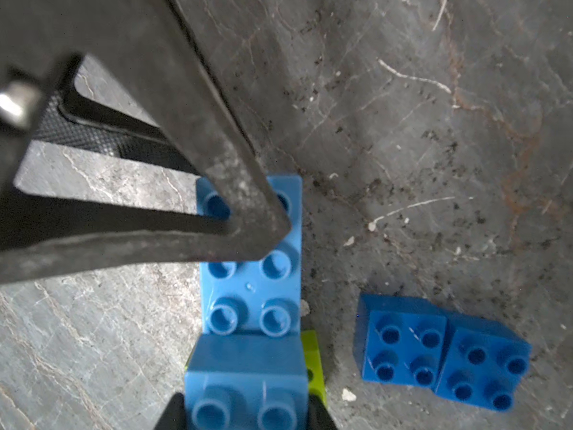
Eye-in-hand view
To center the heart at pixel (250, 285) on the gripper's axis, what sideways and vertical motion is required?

Move the gripper 0.1 cm left and 3.0 cm up.

